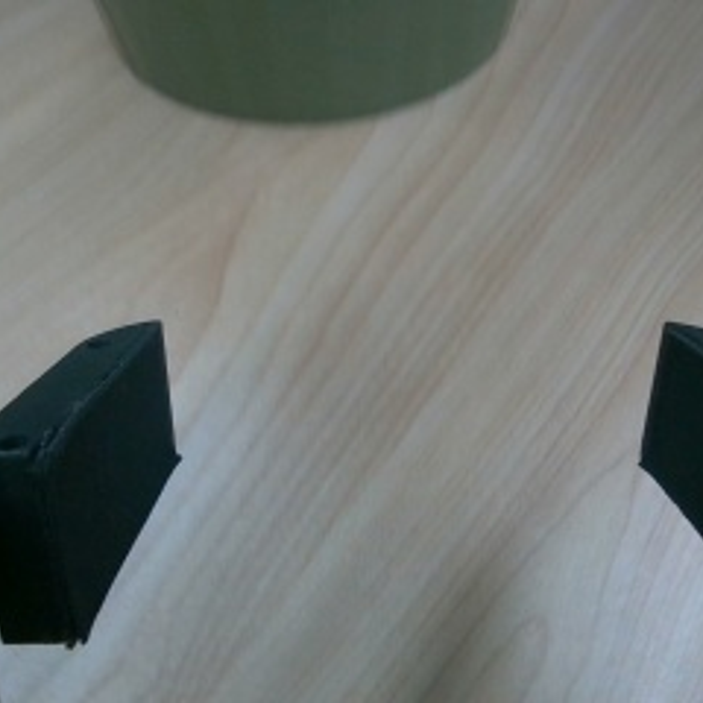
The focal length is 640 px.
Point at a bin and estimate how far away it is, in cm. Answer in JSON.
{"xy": [306, 51], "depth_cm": 19.9}
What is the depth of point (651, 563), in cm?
14.1
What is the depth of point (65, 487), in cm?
7.1
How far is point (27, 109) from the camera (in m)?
0.227
